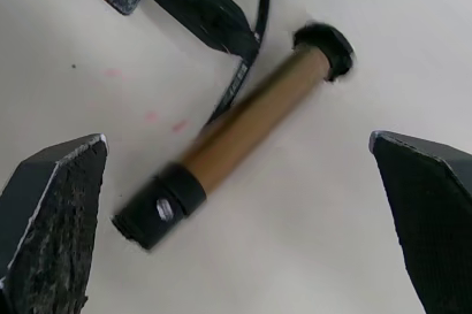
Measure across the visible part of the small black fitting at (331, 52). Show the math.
Actual span: about 4.3 cm
Endpoints: (305, 25), (348, 70)
Span in pixels = sqrt((348 - 305)^2 + (70 - 25)^2) = 62 px
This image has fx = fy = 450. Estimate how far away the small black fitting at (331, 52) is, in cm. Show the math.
Distance = focal length * actual span / span in pixels = 450 * 4.3 / 62 = 31.2 cm
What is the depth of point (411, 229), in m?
0.087
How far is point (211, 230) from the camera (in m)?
0.269
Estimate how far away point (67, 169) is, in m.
0.078
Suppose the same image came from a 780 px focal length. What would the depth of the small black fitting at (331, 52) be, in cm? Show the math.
Distance = focal length * actual span / span in pixels = 780 * 4.3 / 62 = 54.1 cm
